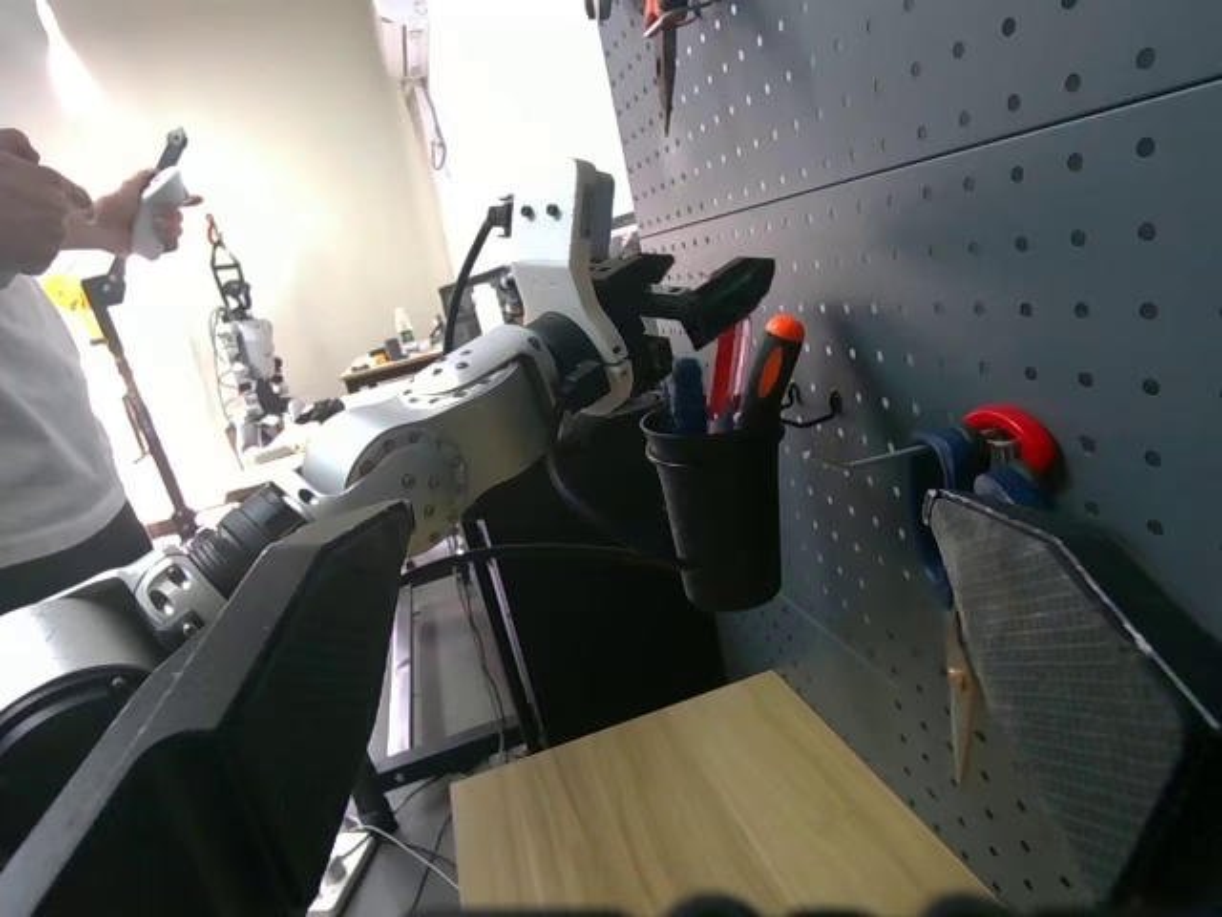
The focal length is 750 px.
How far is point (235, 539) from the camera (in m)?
0.283
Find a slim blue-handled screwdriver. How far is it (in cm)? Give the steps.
Position in the image: (686, 392)
Edges: (689, 358), (689, 434)
Size in the image = 434 - 358 = 76 px
True size: about 4.1 cm
Distance from the camera = focal length * true size / size in the image = 750 * 4.1 / 76 = 40.5 cm
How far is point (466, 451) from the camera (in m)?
0.312
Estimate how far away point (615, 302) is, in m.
0.365
